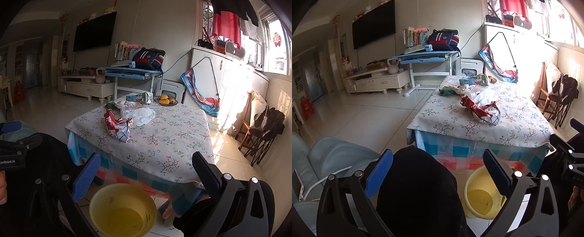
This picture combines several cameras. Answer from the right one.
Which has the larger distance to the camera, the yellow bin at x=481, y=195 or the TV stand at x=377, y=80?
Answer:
The TV stand.
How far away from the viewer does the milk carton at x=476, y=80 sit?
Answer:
40.5 cm.
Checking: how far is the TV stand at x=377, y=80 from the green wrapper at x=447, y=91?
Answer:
156.5 cm.
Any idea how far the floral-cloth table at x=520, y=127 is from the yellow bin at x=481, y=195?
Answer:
41.4 cm.
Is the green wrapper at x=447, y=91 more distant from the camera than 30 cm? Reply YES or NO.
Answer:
YES.
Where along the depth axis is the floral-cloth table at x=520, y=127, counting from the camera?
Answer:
26.9 cm.
